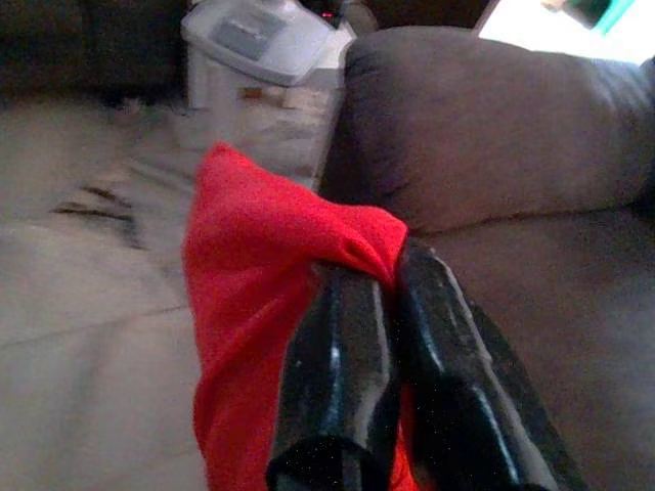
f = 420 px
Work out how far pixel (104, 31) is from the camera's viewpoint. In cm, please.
Looks like 88 cm.
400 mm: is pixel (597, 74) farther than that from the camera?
yes
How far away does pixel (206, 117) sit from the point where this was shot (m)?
0.85 m, roughly.
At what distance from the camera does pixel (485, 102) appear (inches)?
20 in or so.
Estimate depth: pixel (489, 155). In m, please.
Close to 0.52 m.
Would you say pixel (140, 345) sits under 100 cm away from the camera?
yes
